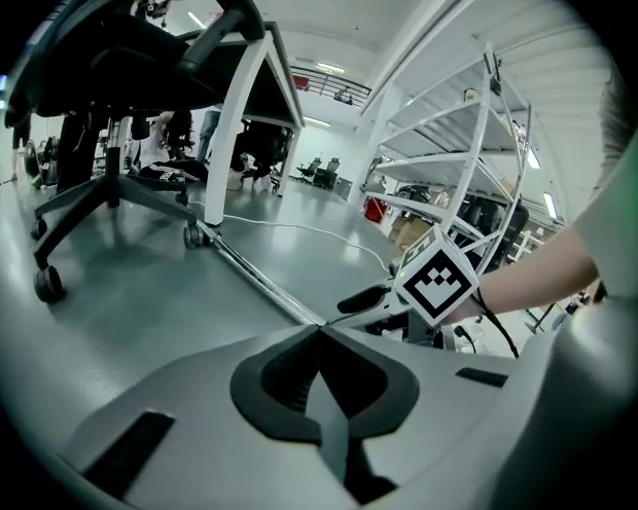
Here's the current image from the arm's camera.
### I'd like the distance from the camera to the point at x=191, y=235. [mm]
338 mm.

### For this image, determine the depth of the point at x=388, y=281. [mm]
242 mm.

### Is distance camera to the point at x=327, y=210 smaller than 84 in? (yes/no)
Yes.

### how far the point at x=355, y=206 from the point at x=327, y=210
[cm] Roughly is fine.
126 cm.

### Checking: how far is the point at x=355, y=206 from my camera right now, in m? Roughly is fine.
2.64 m.

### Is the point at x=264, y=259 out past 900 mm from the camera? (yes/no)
No.

